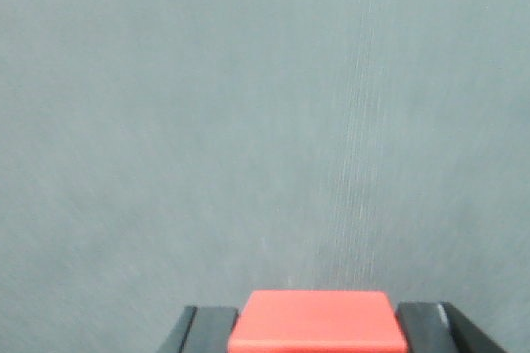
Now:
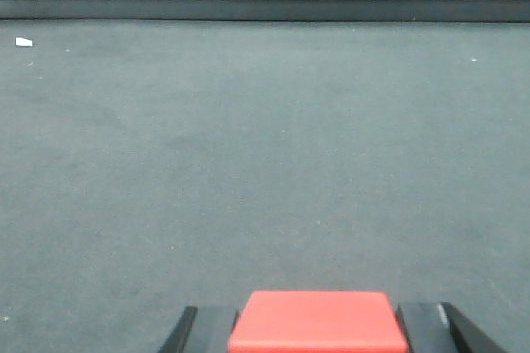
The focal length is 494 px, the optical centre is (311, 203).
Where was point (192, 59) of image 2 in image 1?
out of view
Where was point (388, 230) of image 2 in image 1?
[423, 111]
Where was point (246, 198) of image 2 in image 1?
[237, 66]
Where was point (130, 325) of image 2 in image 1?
[104, 249]
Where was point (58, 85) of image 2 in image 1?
out of view
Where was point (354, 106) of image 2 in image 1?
out of view
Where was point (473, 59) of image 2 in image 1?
out of view
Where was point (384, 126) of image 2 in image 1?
out of view
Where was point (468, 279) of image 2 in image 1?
[528, 180]
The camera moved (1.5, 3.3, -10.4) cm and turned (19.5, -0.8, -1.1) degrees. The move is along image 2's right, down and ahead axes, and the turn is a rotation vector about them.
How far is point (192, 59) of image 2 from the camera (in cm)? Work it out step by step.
Match in image 1: out of view, so can't triangulate
Depth by eye ≈ 83.3 cm
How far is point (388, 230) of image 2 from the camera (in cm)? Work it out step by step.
Match in image 1: (423, 111)
Lens distortion: small
Without the rotation = (423, 111) rotated by (-19.5, 0.8, 1.1) degrees = (430, 283)
Disparity in y = 283 - 230 = 53 px
Pixels from centre = 283 - 203 = 80 px
Depth = (focal length × move down - pixels from centre × move ahead) / disparity = (494 × 3.3 - 80 × (-10.4)) / 53 = (1630.2 - (-832)) / 53 = 2462.2 / 53 = 46.5 cm
